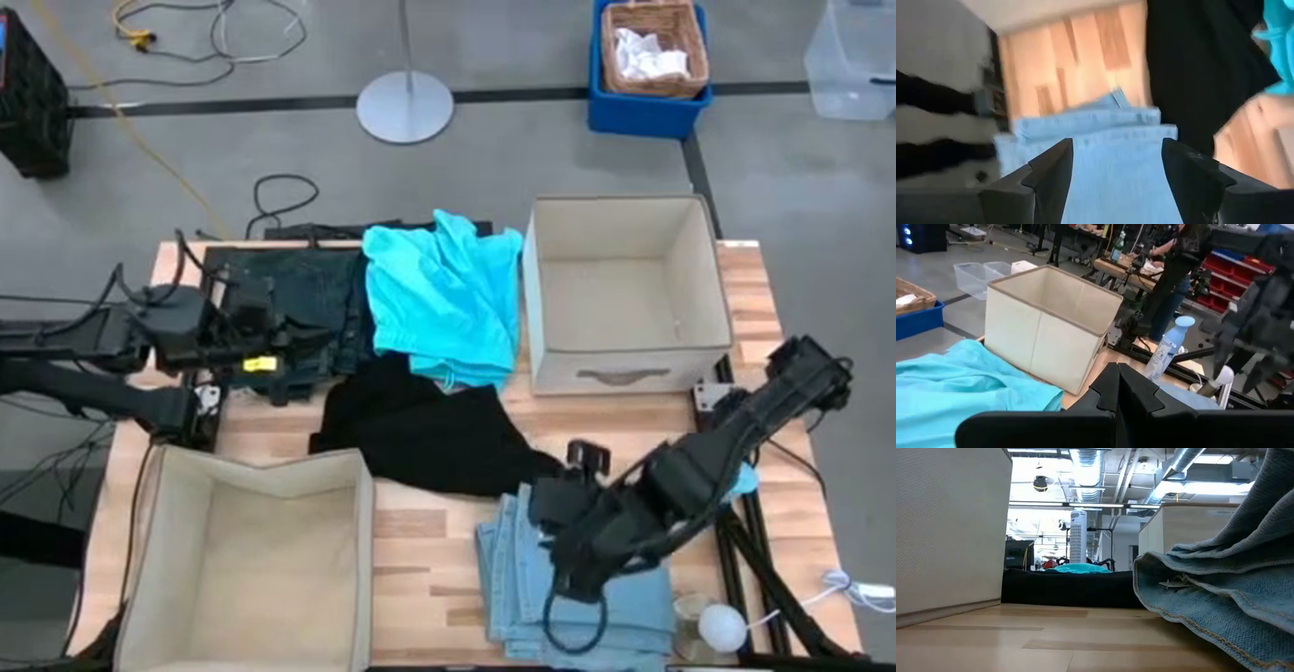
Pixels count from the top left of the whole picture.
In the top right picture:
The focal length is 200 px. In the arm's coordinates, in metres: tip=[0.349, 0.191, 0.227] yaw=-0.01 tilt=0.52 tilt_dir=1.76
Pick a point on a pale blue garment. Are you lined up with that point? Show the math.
Pale blue garment: at (1101, 162)
Going straight down, the gripper lands at: (1118, 145)
Gap right in the picture ≈ -0.026 m
Gap up in the picture ≈ -0.027 m
Picture right, in the arm's axes = (cos(yaw), sin(yaw)) = (cos(-0.01), sin(-0.01)) = (1.000, -0.010)
Picture up, in the arm's axes = (-sin(yaw), cos(yaw)) = (0.010, 1.000)
Move = gap right * picture right + gap up * picture up = -0.026 * (1.000, -0.010) + (-0.027) * (0.010, 1.000) = (-0.026, -0.027) m
New position = tip + move = (0.349, 0.191) + (-0.026, -0.027) = (0.323, 0.164) m
Length of the move = sqrt((-0.026)^2 + (-0.027)^2) = 0.037 m
Lined up (within 0.02 m)? 0.037 >= 0.02, so no
